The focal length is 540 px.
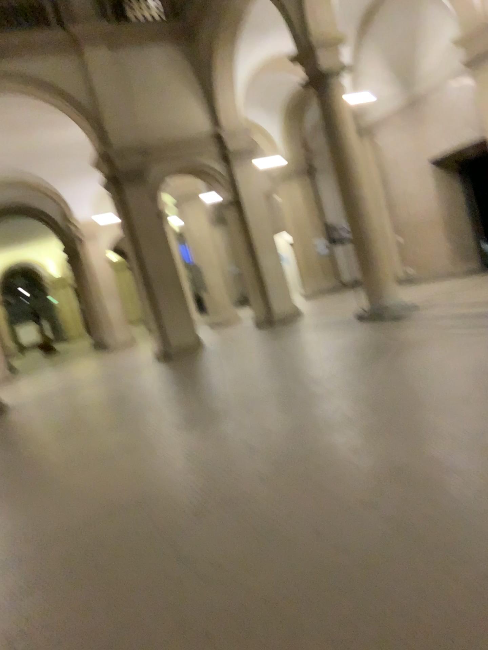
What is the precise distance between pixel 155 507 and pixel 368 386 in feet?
6.92

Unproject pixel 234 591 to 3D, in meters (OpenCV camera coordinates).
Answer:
(-0.04, 1.16, 2.29)

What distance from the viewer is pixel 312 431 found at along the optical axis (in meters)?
3.93

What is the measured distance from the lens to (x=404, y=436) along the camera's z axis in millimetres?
3377

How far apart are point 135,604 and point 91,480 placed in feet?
6.18

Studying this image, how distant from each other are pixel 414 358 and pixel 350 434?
1611mm

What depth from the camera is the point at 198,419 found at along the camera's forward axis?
16.3 feet

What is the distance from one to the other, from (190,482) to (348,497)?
1.20 m

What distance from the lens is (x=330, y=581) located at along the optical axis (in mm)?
2189

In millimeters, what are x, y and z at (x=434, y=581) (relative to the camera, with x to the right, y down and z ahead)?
(713, 980, 2014)

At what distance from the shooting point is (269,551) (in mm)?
2523

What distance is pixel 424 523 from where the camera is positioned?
2400 millimetres

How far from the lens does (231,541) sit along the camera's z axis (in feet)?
8.89

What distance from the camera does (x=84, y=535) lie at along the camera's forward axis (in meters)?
3.25

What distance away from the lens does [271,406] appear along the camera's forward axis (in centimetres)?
480

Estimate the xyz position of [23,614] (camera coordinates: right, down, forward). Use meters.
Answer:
(-1.04, 1.41, 2.57)

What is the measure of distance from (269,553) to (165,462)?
1.75 metres
